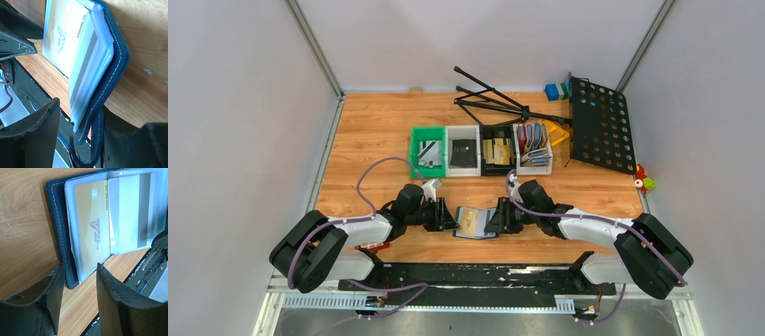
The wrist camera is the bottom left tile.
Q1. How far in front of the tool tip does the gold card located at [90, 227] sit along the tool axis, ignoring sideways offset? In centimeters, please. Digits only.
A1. 3.2

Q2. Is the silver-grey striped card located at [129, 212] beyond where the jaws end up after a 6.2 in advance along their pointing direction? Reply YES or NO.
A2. NO

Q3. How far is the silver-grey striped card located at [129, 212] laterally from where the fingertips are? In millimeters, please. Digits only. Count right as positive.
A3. 55

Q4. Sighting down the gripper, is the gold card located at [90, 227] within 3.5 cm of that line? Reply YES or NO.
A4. YES

